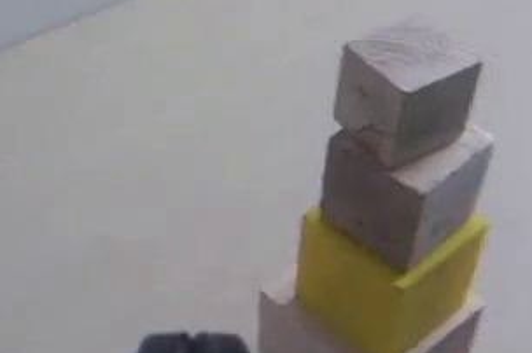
the medium-small cube at pixel <406, 77>/the yellow cube at pixel <382, 308> farther from lens: yellow cube
the medium-small cube at pixel <406, 77> est. width (centimetres): 6.0
range the medium-small cube at pixel <406, 77> to the yellow cube at pixel <382, 308> (centimetres): 11.2
